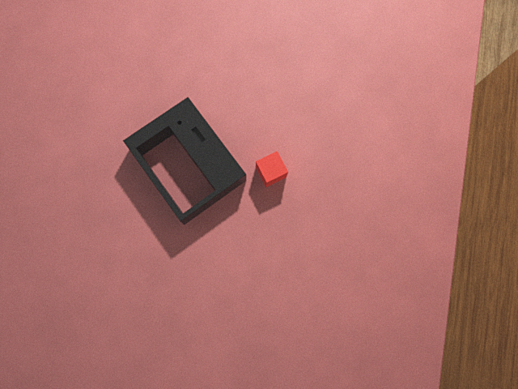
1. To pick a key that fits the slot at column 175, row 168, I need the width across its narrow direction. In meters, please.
0.048
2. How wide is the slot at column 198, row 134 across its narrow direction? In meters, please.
0.007
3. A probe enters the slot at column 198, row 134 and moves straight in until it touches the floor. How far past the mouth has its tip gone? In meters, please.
0.005
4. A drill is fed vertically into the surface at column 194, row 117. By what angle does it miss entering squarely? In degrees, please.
0
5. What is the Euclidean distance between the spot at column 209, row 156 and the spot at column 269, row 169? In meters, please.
0.074
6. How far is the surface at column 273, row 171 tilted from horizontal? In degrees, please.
0
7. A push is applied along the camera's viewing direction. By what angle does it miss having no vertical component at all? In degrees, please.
79
